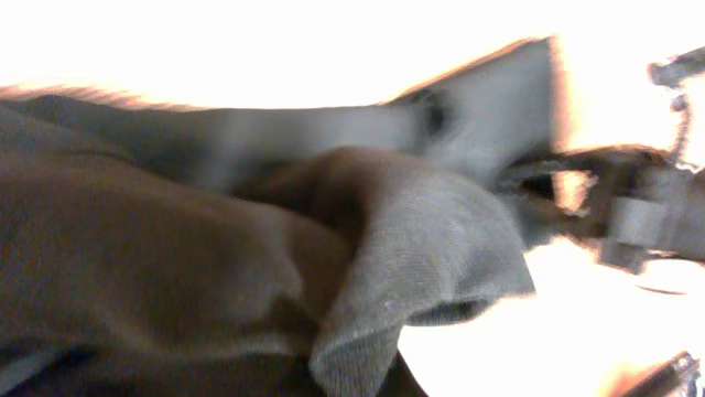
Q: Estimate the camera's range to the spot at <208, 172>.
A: Estimated at 0.204 m.
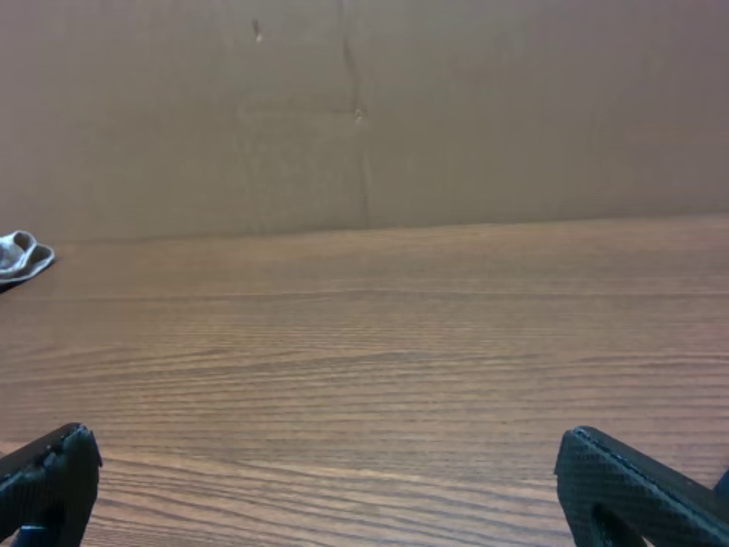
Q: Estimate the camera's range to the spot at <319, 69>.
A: Estimated at 0.565 m.
